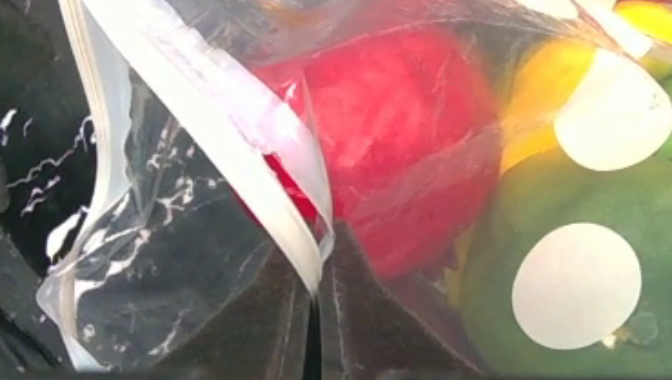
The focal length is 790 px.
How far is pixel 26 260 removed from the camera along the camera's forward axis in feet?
1.27

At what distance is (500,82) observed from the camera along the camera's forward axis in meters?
0.17

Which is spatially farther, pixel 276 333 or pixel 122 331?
pixel 122 331

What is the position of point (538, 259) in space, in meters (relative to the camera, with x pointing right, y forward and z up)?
(0.040, 0.159, -0.014)

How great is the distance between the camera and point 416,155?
16.8cm

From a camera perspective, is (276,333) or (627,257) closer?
(276,333)

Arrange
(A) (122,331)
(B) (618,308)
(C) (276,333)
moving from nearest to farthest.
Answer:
(C) (276,333) → (B) (618,308) → (A) (122,331)

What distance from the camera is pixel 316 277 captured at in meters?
0.12

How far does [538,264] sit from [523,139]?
2.6 centimetres

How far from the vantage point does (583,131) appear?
6.40 inches

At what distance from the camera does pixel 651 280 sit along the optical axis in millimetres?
157

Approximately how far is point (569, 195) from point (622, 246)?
0.01m

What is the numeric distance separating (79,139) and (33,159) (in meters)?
0.03

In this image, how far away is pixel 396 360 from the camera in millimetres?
85

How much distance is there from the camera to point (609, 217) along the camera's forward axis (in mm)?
158

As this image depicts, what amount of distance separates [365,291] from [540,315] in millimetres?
62

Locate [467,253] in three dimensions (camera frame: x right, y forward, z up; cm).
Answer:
(2.7, 16.3, -1.3)

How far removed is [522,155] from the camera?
164 mm

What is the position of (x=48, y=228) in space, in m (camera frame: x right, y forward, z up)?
(-0.140, 0.382, -0.018)

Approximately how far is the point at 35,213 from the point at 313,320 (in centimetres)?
31.7

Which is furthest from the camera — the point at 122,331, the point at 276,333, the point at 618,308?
the point at 122,331

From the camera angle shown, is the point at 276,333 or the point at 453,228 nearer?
the point at 276,333

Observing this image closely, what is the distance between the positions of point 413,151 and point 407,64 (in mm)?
23
